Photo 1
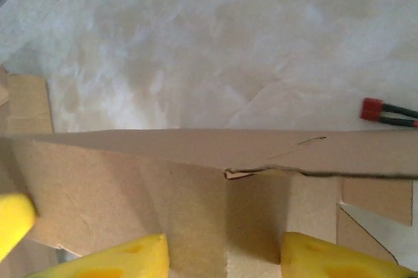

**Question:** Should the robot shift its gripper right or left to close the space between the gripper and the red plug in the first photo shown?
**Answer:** Right

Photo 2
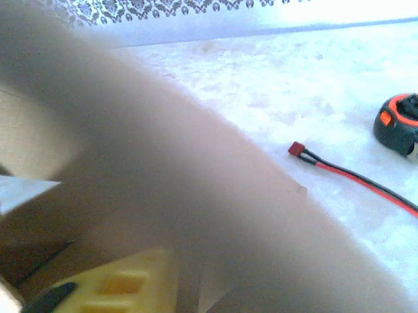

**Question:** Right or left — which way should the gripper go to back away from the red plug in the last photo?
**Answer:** Left

